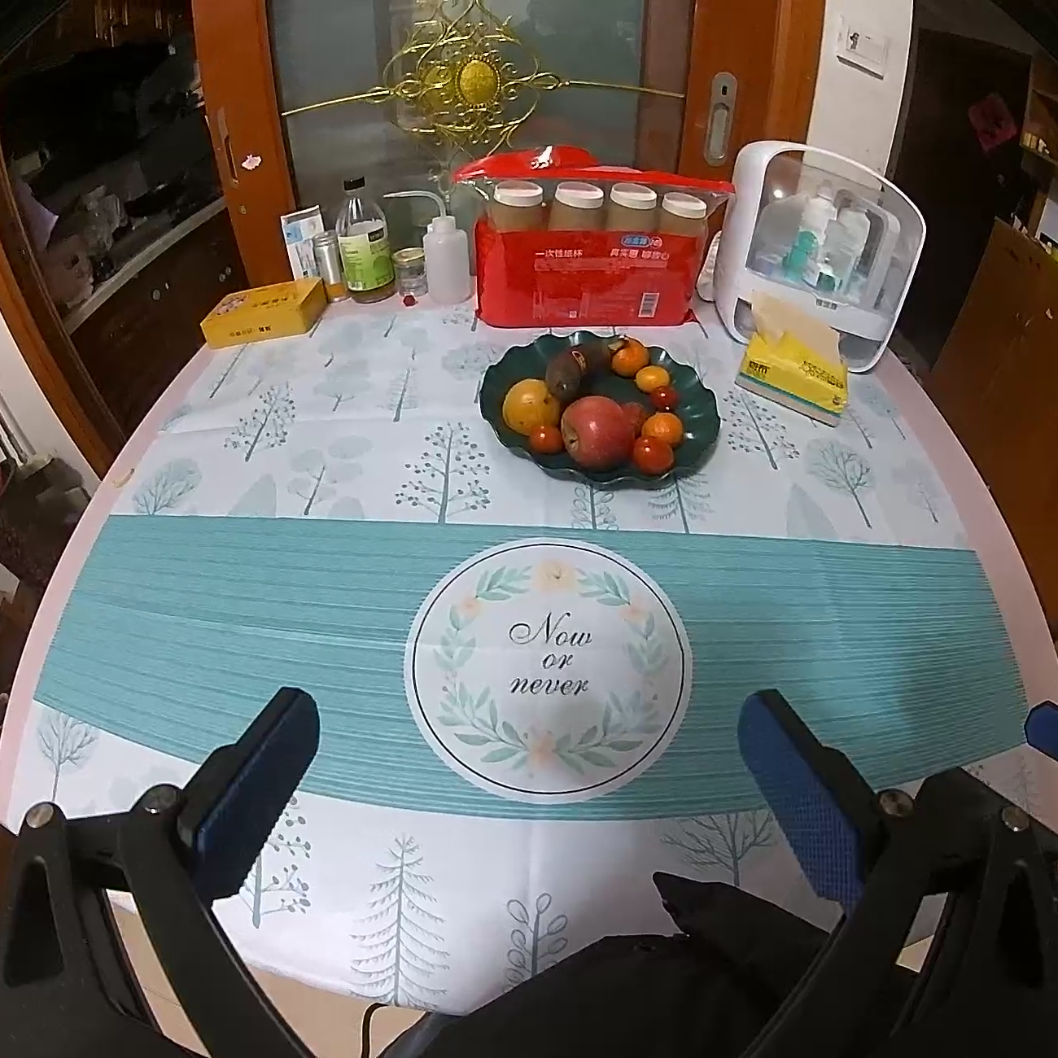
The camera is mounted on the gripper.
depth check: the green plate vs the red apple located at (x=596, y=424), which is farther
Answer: The green plate sits farther back.
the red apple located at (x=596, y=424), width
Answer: Just about 5.9cm.
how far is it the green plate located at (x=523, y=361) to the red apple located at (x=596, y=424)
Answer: The distance is about 17.2cm.
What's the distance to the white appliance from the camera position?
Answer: Close to 44.1cm.
